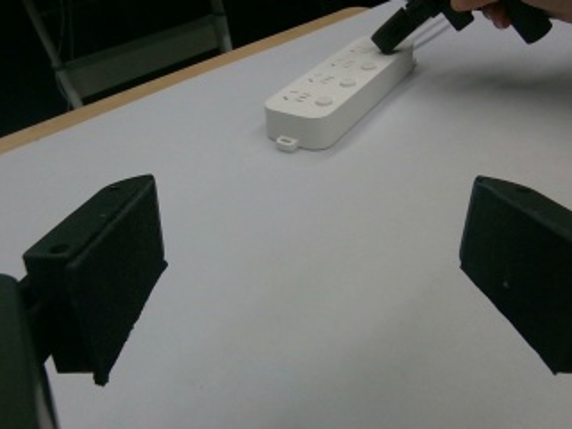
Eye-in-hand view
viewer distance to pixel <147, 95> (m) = 0.479
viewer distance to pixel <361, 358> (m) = 0.190
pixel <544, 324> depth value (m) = 0.081
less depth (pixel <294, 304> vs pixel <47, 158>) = pixel <294, 304>
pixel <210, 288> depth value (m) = 0.236
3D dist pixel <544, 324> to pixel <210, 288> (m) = 0.186
